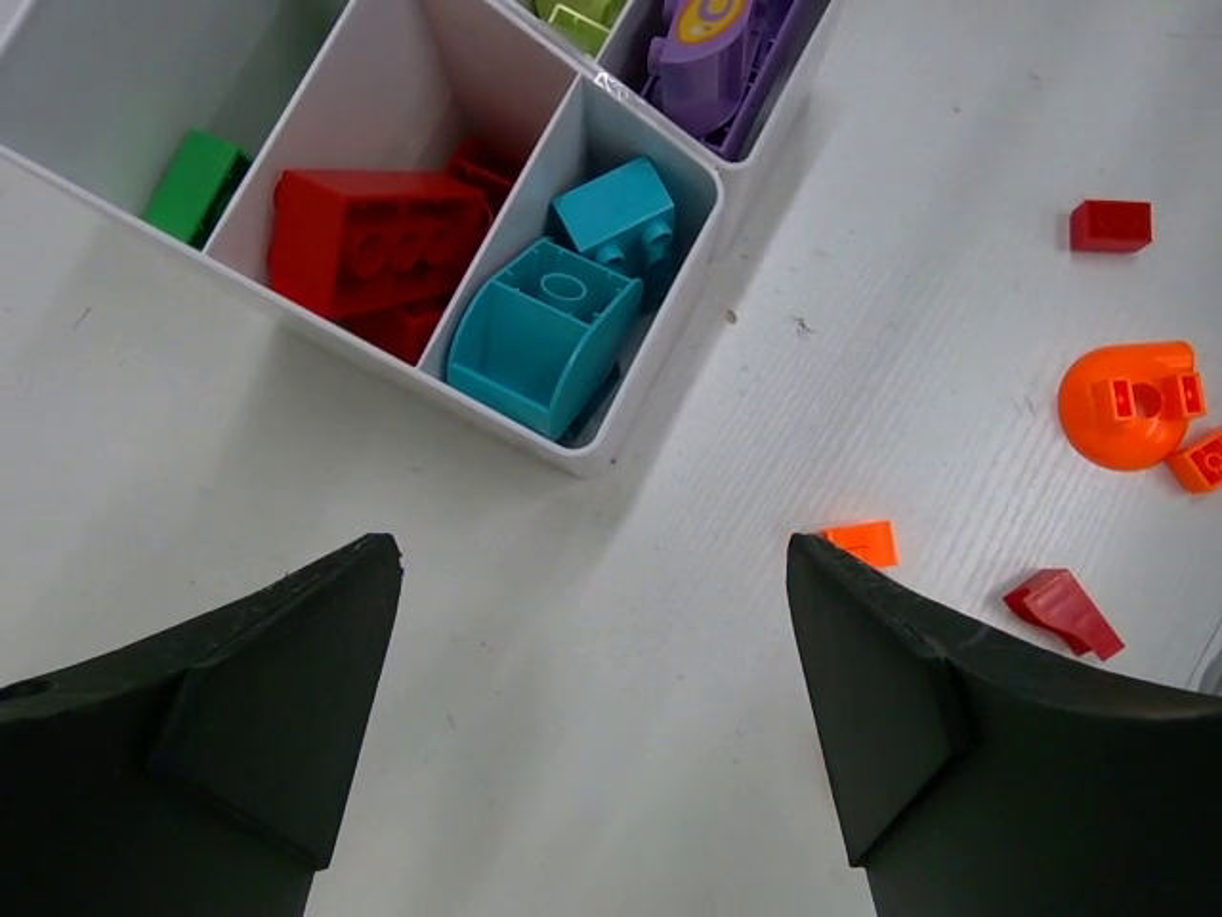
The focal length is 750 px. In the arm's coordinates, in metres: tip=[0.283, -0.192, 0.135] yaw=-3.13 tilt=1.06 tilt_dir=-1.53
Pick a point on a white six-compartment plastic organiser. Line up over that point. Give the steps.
White six-compartment plastic organiser: at (319, 85)
Going straight down, the gripper lands at: (617, 573)
Offset right in the picture ~ -0.067 m
Offset up in the picture ~ 0.113 m
Picture right, in the arm's axes = (cos(yaw), sin(yaw)) = (cos(-3.13), sin(-3.13)) = (-1.000, -0.012)
Picture up, in the arm's axes = (-sin(yaw), cos(yaw)) = (0.012, -1.000)
Move = offset right * picture right + offset up * picture up = -0.067 * (-1.000, -0.012) + 0.113 * (0.012, -1.000) = (0.068, -0.112) m
Goal = tip + move = (0.283, -0.192) + (0.068, -0.112) = (0.351, -0.304) m
Distance to move = sqrt(0.068**2 + (-0.112)**2) = 0.131 m
Lined up to begin with (within 0.02 m)? 0.131 >= 0.02, so no
